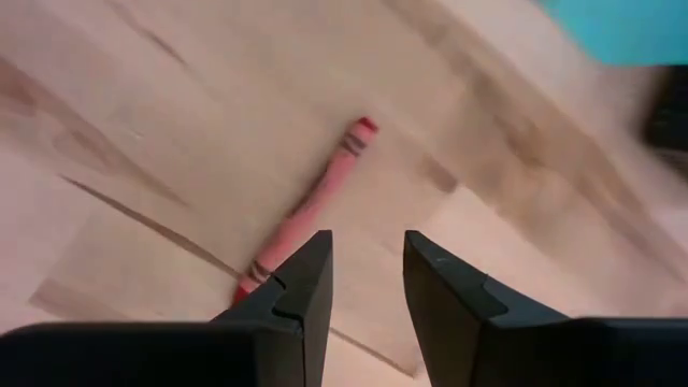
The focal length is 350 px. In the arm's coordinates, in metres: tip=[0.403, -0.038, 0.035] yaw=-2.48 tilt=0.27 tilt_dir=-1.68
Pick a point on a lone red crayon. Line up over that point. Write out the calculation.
Lone red crayon: pixel (314, 202)
Spot straight below the gripper: (348, 221)
Gap right in the picture ~ -0.015 m
Gap up in the picture ~ 0.009 m
Picture right, in the arm's axes = (cos(yaw), sin(yaw)) = (cos(-2.48), sin(-2.48)) = (-0.789, -0.614)
Picture up, in the arm's axes = (-sin(yaw), cos(yaw)) = (0.614, -0.789)
Move = gap right * picture right + gap up * picture up = -0.015 * (-0.789, -0.614) + 0.009 * (0.614, -0.789) = (0.017, 0.002) m
Goal = tip + move = (0.403, -0.038) + (0.017, 0.002) = (0.420, -0.036) m
Length of the move = sqrt(0.017**2 + 0.002**2) = 0.017 m
Lined up before moving (within 0.02 m)? 0.017 < 0.02, so yes
